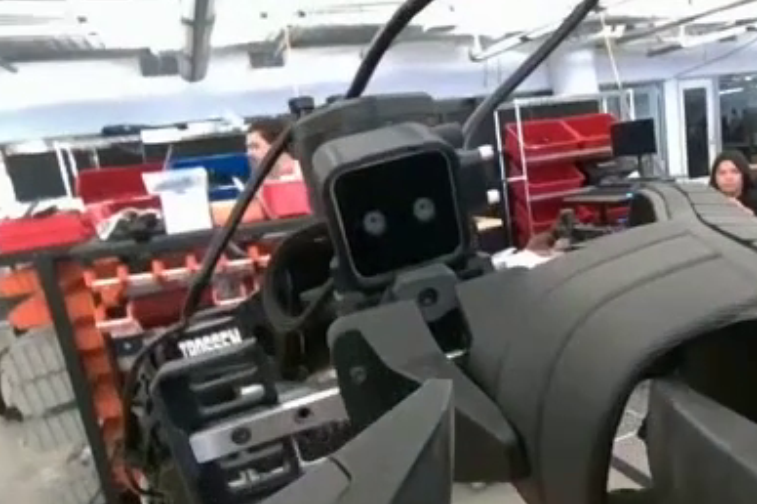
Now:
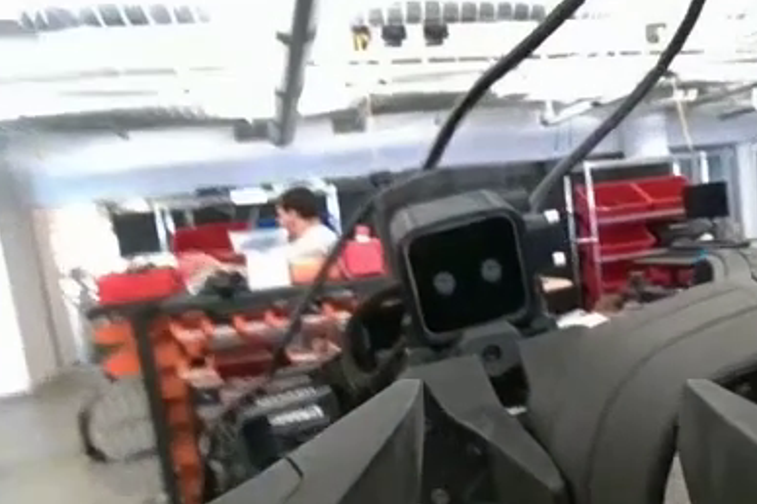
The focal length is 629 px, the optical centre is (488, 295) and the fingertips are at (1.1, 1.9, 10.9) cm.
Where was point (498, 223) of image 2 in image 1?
[430, 159]
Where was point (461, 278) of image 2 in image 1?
[392, 217]
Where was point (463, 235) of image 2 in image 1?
[393, 171]
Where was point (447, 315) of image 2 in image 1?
[379, 257]
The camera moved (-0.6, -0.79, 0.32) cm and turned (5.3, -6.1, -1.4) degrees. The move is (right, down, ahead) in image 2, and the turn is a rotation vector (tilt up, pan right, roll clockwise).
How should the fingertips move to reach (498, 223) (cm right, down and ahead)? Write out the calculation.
Match in image 1: (430, 159)
Lens distortion: small
With the camera's turn undone = (430, 159) rotated by (-5.3, 6.1, 1.4) degrees = (500, 219)
Disparity in y = 219 - 223 = -4 px, too small to triangulate
Depth by eye ≈ 20.9 cm
Right of the camera = (x - centre x) × depth / focal length = (498 - 488) × 20.9 / 629 = 0.3 cm
Down from the camera = (y - centre y) × depth / focal length = (223 - 295) × 20.9 / 629 = -2.4 cm
Offset = (right, down, depth) - fingertips = (0.3, -2.4, 20.9) - (1.1, 1.9, 10.9) = (-0.8, -4.3, 10.0) cm
Between the fingers? no
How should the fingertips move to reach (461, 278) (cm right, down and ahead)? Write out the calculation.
Match in image 1: (392, 217)
Lens distortion: small
With the camera's turn undone = (392, 217) rotated by (-5.3, 6.1, 1.4) degrees = (461, 275)
Disparity in y = 275 - 278 = -3 px, too small to triangulate
Depth by eye ≈ 21.0 cm
Right of the camera = (x - centre x) × depth / focal length = (461 - 488) × 21.0 / 629 = -0.9 cm
Down from the camera = (y - centre y) × depth / focal length = (278 - 295) × 21.0 / 629 = -0.6 cm
Offset = (right, down, depth) - fingertips = (-0.9, -0.6, 21.0) - (1.1, 1.9, 10.9) = (-2.0, -2.5, 10.1) cm
Between the fingers? no
